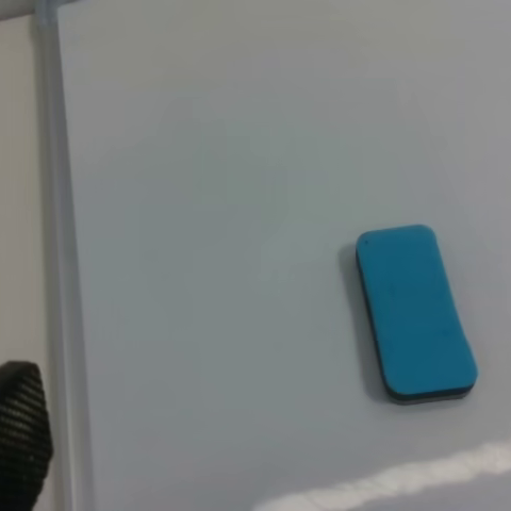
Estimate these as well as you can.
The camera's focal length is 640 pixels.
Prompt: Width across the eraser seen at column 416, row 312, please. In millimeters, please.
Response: Probably around 52 millimeters.

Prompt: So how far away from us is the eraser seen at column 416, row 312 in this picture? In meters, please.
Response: Maybe 0.389 meters.

